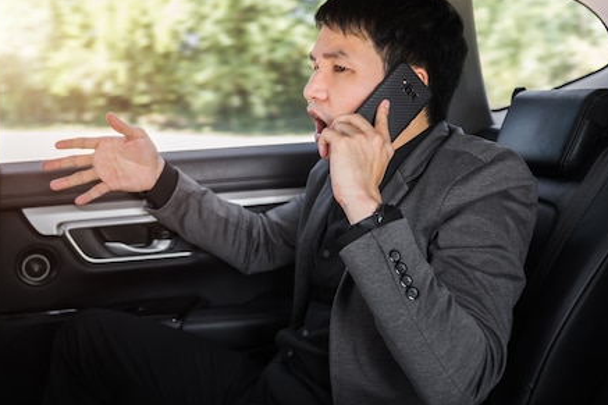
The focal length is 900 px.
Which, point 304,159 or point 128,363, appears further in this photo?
point 304,159

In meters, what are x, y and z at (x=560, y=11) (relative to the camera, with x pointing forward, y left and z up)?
(2.75, -0.78, 0.58)

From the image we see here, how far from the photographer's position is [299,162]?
263 cm

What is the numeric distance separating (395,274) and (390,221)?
0.08 m

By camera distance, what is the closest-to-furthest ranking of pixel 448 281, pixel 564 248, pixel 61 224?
pixel 448 281 < pixel 564 248 < pixel 61 224

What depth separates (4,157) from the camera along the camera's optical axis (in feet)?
7.95

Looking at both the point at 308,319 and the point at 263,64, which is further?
the point at 263,64

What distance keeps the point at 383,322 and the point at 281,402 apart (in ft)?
1.57

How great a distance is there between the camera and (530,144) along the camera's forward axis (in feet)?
6.76

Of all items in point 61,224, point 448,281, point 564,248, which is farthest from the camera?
point 61,224

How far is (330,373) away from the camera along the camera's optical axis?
5.59ft

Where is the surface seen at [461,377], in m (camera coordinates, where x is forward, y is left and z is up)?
(1.44, -0.25, -0.28)

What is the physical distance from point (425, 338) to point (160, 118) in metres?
1.41

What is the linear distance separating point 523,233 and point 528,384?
0.94ft

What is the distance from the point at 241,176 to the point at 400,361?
122 centimetres

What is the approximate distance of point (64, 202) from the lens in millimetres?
2407

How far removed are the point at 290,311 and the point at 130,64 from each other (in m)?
0.85

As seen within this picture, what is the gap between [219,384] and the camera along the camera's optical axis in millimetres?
1992

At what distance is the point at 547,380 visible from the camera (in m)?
1.68

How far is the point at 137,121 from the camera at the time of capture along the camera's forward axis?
257cm

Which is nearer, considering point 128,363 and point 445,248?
point 445,248

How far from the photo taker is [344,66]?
178cm

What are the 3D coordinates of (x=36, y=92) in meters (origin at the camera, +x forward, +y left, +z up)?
(2.46, 0.73, 0.30)
